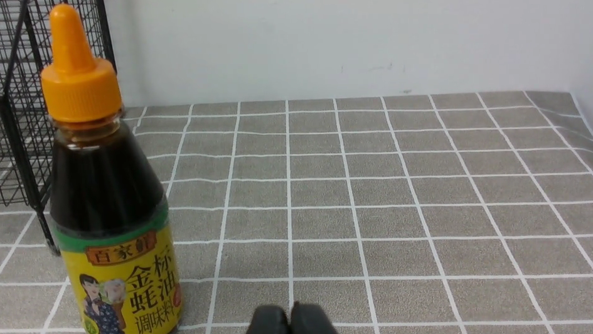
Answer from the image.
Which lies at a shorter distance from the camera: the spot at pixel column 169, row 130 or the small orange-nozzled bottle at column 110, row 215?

small orange-nozzled bottle at column 110, row 215

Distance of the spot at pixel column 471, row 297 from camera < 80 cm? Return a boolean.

true

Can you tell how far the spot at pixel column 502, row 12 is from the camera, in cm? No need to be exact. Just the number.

57

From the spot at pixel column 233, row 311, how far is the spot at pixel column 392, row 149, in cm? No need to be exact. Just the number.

24

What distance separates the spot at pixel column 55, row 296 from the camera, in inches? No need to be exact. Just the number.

14

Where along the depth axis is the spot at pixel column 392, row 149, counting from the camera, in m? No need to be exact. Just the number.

0.52

